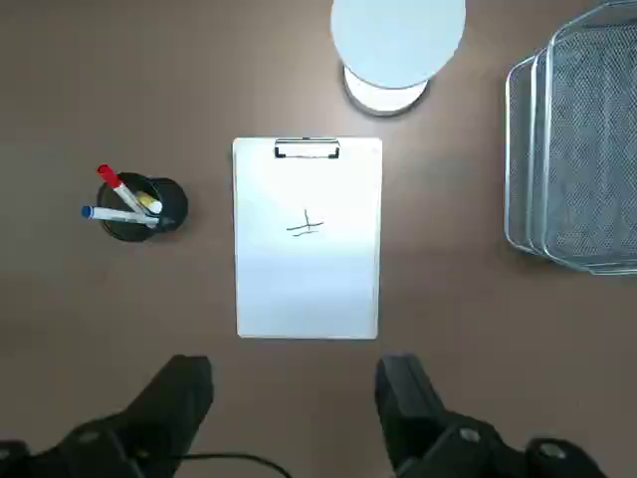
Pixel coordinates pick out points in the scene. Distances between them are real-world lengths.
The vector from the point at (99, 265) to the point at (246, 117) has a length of 33.0 cm.
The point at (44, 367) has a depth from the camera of 63.1 cm.
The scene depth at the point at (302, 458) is 64.2 cm.
